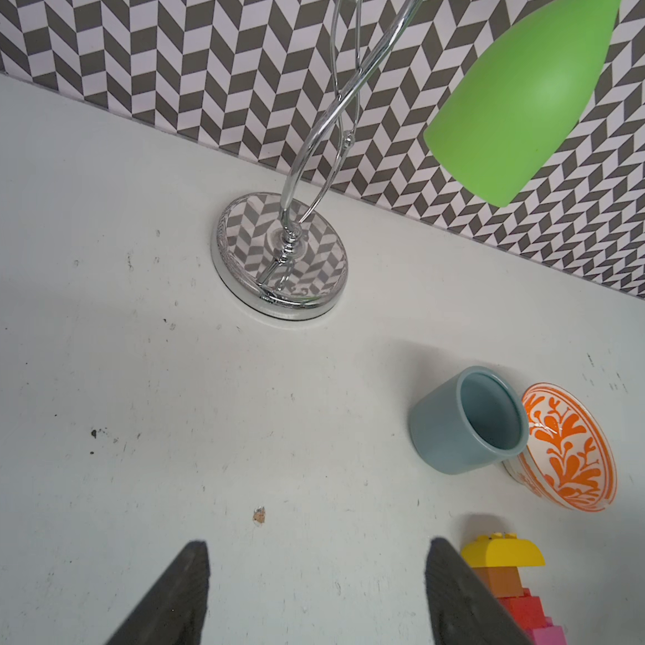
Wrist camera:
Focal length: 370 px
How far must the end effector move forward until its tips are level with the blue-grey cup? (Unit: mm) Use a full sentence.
Along the gripper's pointing direction, the blue-grey cup lies ahead of the fingertips by 174 mm.

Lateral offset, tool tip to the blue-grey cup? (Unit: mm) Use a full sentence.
The TCP must translate sideways to align with the blue-grey cup, by 133 mm right.

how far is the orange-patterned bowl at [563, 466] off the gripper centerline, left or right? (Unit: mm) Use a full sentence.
With respect to the gripper tips, the lateral displacement of the orange-patterned bowl is 273 mm right.

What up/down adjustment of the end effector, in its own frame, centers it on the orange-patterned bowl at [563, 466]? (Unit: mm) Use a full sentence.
For the arm to point straight at the orange-patterned bowl at [563, 466], its up/down shift in the gripper's own frame is 197 mm down.

